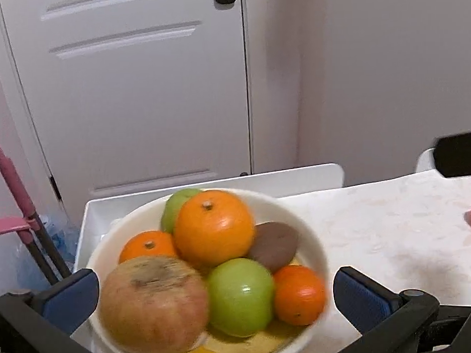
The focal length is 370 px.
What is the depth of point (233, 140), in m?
1.344
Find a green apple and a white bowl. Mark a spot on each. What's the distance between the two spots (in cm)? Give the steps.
Green apple: pixel (239, 286), depth ≈ 24.1 cm
White bowl: pixel (266, 210), depth ≈ 35.0 cm
Gap across the image ≈ 5.5 cm
Depth gap = 35.0 - 24.1 = 10.9 cm
Distance = √(gap across the image² + depth gap²) = √(5.5² + 10.9²) = 12.2 cm
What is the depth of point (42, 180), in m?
1.285
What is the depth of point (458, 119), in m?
0.518
